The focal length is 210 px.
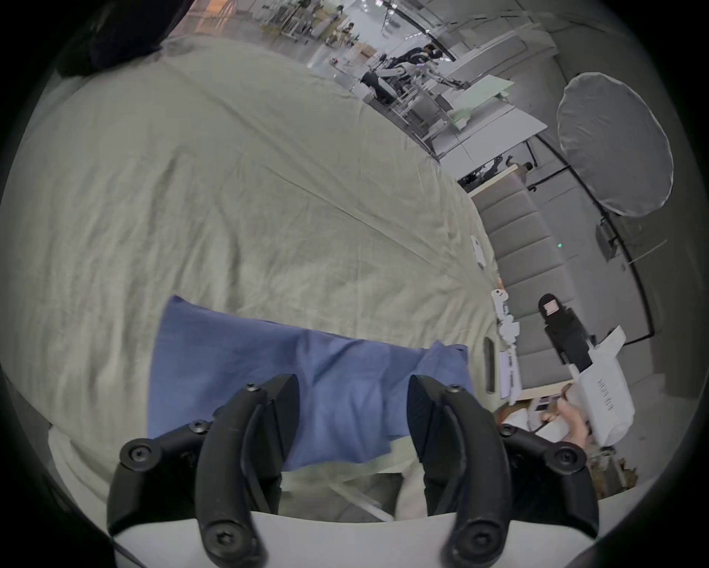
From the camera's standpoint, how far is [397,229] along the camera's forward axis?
41.1cm

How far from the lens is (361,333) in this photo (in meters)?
0.265

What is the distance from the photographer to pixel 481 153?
219.4cm

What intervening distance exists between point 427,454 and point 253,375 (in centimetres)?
14.8

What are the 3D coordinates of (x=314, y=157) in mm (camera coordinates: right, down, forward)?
(-73, -230, 331)

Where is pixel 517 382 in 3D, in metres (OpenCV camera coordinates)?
(0.663, 0.396, 0.627)

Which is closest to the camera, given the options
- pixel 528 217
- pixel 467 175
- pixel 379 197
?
pixel 379 197

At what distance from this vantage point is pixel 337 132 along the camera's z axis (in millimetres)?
424

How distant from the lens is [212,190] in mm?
196

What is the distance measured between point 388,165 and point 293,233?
0.411 meters

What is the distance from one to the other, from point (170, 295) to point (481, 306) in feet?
2.362

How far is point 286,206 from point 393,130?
29.79 inches

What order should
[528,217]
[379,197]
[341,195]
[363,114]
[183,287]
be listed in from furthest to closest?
1. [528,217]
2. [363,114]
3. [379,197]
4. [341,195]
5. [183,287]

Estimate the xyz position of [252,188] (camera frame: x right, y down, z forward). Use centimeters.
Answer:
(-13.1, -12.4, 23.3)

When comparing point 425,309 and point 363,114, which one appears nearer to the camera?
point 425,309

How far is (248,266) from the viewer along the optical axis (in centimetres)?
20.2

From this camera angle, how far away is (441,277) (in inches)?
18.21

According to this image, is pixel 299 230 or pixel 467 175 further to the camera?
pixel 467 175

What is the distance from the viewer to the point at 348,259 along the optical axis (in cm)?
29.5

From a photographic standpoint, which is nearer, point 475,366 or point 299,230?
point 299,230

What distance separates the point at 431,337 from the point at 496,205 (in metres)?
1.046

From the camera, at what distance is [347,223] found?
1.055ft

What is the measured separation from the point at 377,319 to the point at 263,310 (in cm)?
15.7
